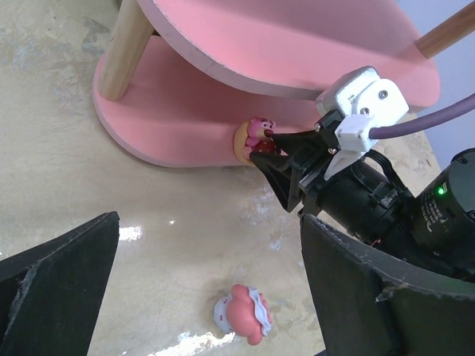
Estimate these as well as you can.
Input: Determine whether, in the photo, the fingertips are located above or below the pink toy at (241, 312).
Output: above
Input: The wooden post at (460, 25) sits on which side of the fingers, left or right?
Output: right
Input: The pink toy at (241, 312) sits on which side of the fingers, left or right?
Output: right
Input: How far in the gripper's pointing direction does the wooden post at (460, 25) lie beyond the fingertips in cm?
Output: approx. 28.0 cm
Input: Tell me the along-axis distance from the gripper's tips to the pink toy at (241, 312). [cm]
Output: approx. 1.5 cm
